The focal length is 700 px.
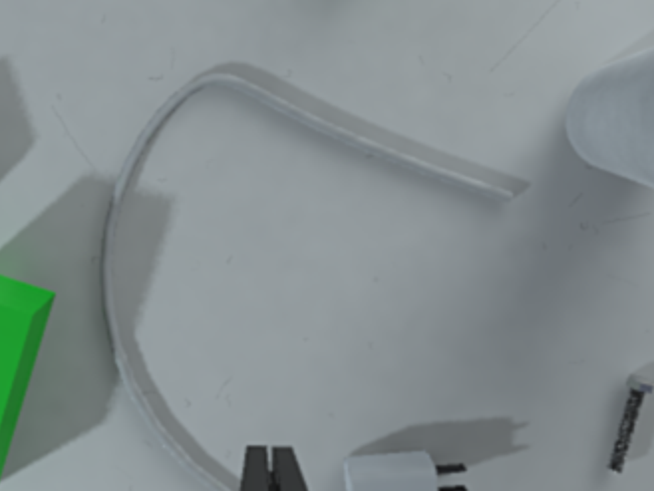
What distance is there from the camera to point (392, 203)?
0.40m

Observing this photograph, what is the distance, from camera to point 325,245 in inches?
15.69

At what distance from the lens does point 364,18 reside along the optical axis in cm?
37.9

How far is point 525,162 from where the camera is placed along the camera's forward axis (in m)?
0.41

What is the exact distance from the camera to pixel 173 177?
381mm

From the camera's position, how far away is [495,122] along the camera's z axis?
15.68 inches

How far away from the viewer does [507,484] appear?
0.44 meters

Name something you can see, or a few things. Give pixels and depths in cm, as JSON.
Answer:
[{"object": "bolt", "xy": [629, 420], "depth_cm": 43.0}, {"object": "plug", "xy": [396, 480], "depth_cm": 40.1}]

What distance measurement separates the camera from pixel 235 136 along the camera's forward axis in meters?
0.38
